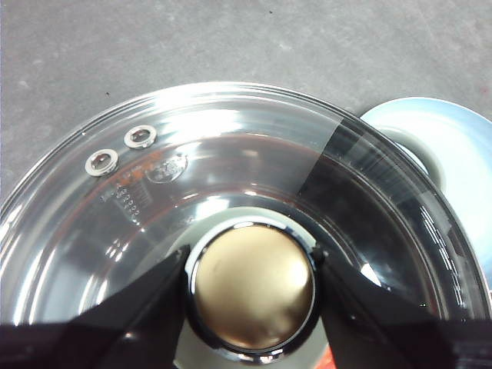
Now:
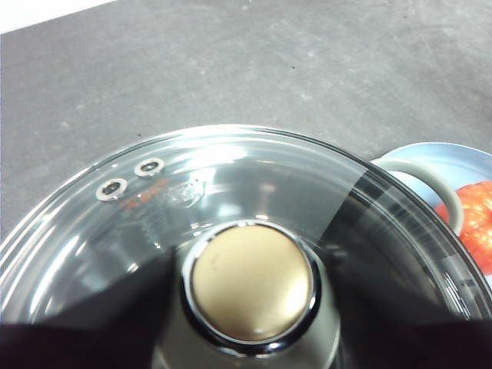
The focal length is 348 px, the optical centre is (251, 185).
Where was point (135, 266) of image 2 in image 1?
[122, 250]
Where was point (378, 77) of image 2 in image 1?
[360, 23]
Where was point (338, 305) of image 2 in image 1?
on the gripper
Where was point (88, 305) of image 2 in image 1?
on the gripper
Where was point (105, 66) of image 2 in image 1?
[61, 12]
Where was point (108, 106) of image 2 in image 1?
[69, 60]
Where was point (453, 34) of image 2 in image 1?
out of view
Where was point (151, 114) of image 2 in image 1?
[118, 69]
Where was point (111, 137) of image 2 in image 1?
[76, 96]
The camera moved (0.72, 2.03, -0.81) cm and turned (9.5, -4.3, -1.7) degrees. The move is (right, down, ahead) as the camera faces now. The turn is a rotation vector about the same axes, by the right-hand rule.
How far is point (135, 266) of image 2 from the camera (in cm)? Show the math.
In image 1: (122, 250)
Lens distortion: small
With the camera's turn undone = (122, 250) rotated by (-9.5, 4.3, 1.7) degrees = (143, 306)
Parallax in y = 306 - 266 = 40 px
Pixels from centre = 306 - 185 = 121 px
Depth = (focal length · move down - pixels from centre · move ahead) / parallax = (348 · 2.03 - 121 · (-0.81)) / 40 = (706.44 - (-98.01)) / 40 = 804.45 / 40 = 20.1 cm
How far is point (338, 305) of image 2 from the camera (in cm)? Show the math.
In image 1: it moves with the camera, so can't triangulate
Depth ≈ 11.9 cm
